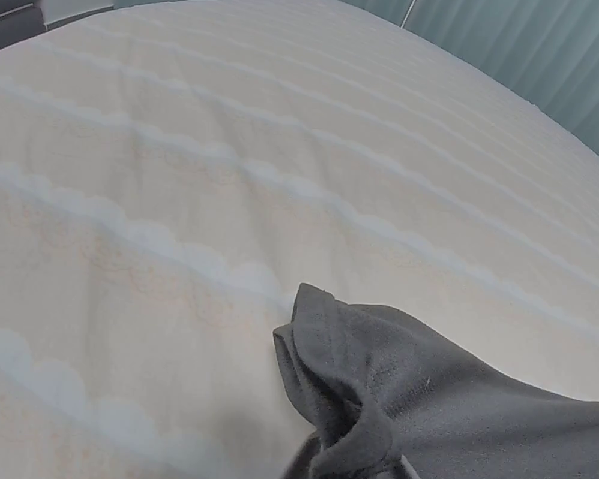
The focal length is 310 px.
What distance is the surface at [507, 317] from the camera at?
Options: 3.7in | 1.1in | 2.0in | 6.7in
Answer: 6.7in
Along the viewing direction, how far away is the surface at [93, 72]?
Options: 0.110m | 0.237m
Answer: 0.237m
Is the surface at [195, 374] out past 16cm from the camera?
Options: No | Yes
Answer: No
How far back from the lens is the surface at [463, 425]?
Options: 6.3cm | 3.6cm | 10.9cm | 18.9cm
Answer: 10.9cm
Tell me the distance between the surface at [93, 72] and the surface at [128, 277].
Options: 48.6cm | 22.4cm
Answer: 22.4cm
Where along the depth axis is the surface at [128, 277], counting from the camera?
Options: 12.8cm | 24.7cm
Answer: 12.8cm
